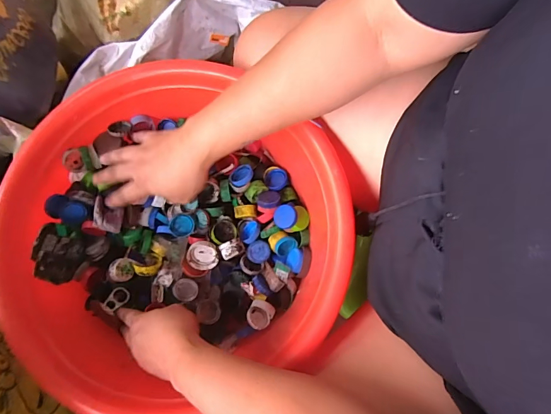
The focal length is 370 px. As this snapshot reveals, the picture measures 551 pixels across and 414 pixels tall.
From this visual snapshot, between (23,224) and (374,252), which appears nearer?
(374,252)

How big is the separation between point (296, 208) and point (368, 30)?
245 millimetres

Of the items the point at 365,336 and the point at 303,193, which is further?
the point at 303,193

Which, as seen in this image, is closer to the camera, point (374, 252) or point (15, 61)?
point (374, 252)

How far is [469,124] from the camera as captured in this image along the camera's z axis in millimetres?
230

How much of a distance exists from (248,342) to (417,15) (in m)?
0.402

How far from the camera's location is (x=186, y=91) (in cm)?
46.3

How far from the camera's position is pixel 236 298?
0.497 meters

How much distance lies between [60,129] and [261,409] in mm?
382

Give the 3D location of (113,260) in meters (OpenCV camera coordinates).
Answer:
(-0.212, 0.070, 0.487)

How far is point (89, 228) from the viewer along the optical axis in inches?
18.40

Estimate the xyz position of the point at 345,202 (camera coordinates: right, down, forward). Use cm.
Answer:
(7.3, -0.4, 38.8)

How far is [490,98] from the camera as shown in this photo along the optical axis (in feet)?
0.709

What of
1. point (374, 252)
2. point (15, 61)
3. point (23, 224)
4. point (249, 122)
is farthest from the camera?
point (15, 61)

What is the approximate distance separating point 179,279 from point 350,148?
0.272m

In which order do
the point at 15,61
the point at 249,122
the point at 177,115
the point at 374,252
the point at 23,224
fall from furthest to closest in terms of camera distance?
the point at 15,61 > the point at 177,115 > the point at 23,224 > the point at 374,252 > the point at 249,122

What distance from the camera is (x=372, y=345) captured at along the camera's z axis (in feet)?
1.217

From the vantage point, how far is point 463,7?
0.238m

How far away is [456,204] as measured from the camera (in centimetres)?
23.5

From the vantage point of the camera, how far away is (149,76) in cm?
44.4

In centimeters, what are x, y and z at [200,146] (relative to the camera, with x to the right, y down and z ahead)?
(-7.5, -6.1, 37.2)

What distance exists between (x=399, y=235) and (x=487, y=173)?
0.142 meters

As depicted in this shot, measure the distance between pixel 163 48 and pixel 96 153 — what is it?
21.7cm
